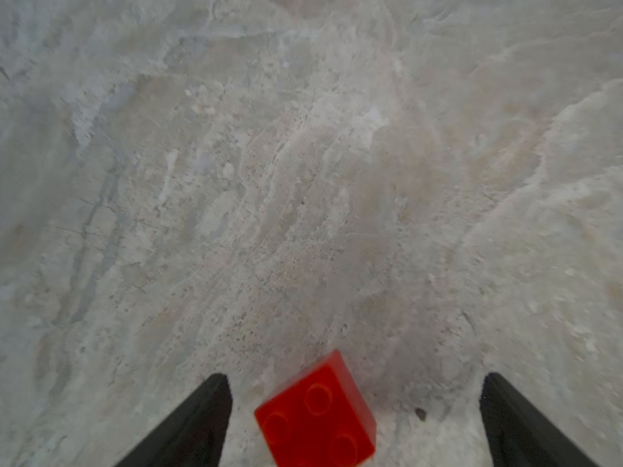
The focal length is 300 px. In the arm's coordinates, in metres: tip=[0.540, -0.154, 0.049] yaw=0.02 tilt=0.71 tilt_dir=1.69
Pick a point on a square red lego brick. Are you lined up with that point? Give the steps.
Square red lego brick: at (317, 421)
Going straight down, the gripper lands at: (362, 364)
Error right in the picture ≈ -0.014 m
Error up in the picture ≈ -0.013 m
Picture right, in the arm's axes = (cos(yaw), sin(yaw)) = (cos(0.02), sin(0.02)) = (1.000, 0.020)
Picture up, in the arm's axes = (-sin(yaw), cos(yaw)) = (-0.020, 1.000)
Move = error right × picture right + error up × picture up = -0.014 × (1.000, 0.020) + (-0.013) × (-0.020, 1.000) = (-0.014, -0.013) m
New position = tip + move = (0.540, -0.154) + (-0.014, -0.013) = (0.526, -0.167) m
Length of the move = √((-0.014)² + (-0.013)²) = 0.019 m
Lined up (within 0.02 m)? 0.019 < 0.02, so yes
